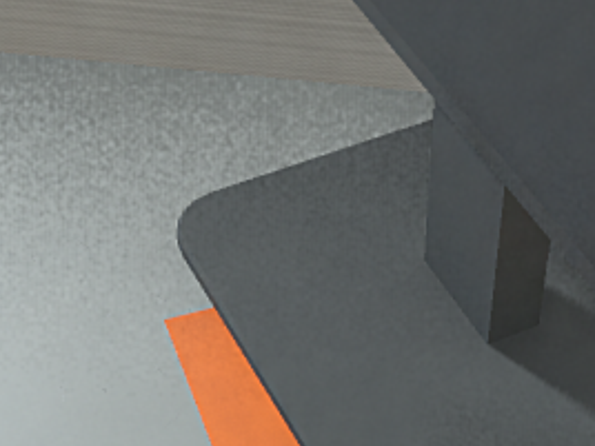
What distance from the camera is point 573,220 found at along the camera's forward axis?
56.1cm

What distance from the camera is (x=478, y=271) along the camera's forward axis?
2.211 ft

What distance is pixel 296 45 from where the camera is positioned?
3.929ft

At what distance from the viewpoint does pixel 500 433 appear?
0.655 metres

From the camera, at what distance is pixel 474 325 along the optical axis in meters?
0.696

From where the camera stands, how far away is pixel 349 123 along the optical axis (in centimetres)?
80.6

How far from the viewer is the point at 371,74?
120.5 cm

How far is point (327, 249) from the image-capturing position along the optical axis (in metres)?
0.730

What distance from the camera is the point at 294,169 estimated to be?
30.20 inches
